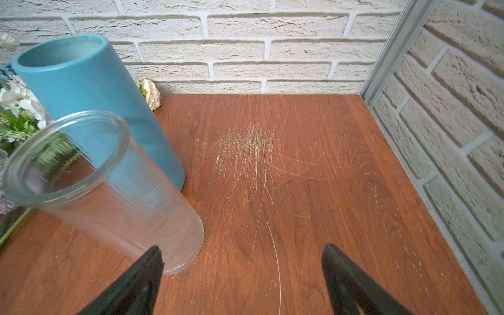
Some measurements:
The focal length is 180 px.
Position of the white flower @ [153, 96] w.r.t. the fingertips, camera axes x forward, y left, z up, in centimeters.

(33.0, 21.0, 17.8)

Locate the blue vase in 3D relative to the camera. Output x, y, z in centimeters, where the axes are x forward, y left, z up.

(13.8, 13.1, 5.9)

